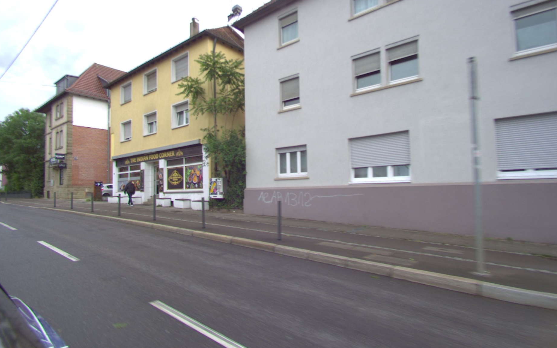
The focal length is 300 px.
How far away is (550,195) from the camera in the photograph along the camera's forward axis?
750cm

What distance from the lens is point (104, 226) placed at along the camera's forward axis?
10538 millimetres

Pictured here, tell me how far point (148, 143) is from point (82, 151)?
16481mm

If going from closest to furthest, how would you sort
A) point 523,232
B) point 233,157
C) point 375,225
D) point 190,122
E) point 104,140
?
1. point 523,232
2. point 375,225
3. point 233,157
4. point 190,122
5. point 104,140

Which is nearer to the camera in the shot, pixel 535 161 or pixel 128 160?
pixel 535 161

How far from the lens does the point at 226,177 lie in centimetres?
1600

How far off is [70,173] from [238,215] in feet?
83.4

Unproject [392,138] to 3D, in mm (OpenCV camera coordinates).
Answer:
(3894, -1171, 10264)

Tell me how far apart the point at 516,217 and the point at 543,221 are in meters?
0.54

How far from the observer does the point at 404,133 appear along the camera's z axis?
1000cm

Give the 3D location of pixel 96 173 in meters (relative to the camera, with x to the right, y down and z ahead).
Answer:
(-19.78, -0.09, 32.36)

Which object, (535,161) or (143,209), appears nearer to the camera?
(535,161)

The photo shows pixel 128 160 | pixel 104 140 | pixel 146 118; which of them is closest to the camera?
pixel 146 118

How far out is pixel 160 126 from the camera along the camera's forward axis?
1907 cm

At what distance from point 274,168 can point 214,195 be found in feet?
12.7

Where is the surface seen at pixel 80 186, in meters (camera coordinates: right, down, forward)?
(-20.65, 1.26, 31.03)

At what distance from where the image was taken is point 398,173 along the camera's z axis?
34.2ft

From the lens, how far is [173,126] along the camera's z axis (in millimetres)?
18391

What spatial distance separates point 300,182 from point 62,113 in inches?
1261

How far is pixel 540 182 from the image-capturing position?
7.68 m

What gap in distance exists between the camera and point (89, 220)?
12.4 meters

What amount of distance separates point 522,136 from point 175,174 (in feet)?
54.4

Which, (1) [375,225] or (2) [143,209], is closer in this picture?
(1) [375,225]
